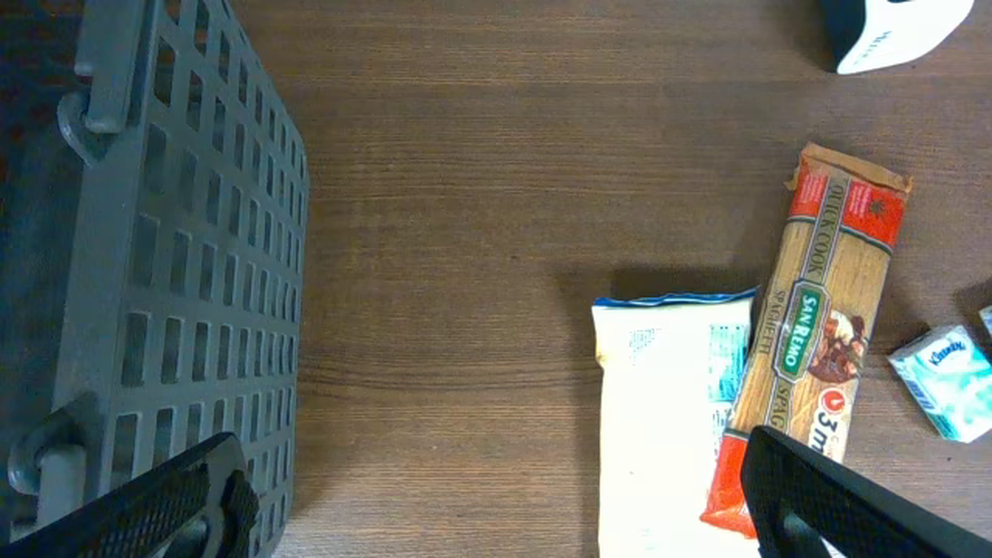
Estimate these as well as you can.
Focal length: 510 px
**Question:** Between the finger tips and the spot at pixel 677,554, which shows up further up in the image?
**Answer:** the finger tips

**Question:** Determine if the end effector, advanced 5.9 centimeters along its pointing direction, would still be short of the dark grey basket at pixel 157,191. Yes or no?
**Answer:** yes

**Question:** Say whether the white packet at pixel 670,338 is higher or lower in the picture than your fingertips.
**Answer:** higher

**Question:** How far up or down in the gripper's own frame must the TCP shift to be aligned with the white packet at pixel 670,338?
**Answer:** down by 13.6 centimeters

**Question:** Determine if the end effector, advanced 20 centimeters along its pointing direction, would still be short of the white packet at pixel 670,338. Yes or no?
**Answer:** yes

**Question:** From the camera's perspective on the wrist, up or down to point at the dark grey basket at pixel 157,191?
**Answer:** up

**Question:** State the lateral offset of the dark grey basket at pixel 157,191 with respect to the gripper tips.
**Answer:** left by 13.6 centimeters

